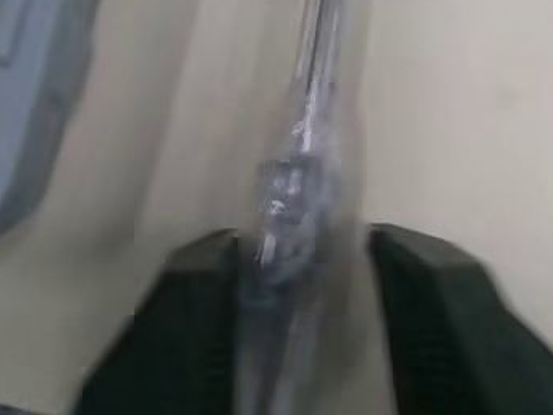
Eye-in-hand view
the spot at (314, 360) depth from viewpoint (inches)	4
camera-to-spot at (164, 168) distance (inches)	4
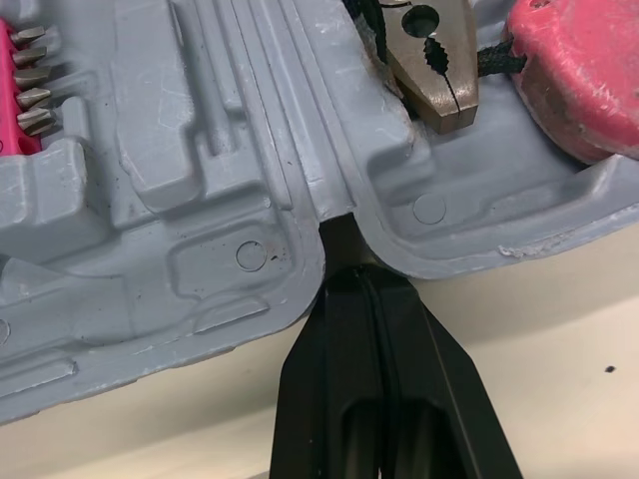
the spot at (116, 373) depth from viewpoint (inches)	3
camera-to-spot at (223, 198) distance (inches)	4
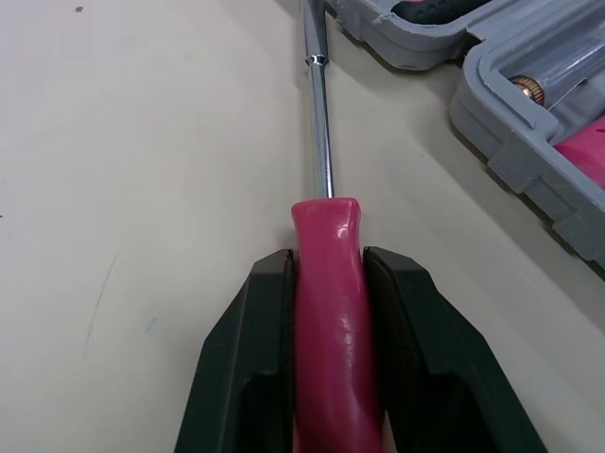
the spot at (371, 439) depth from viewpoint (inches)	3
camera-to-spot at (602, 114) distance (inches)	4
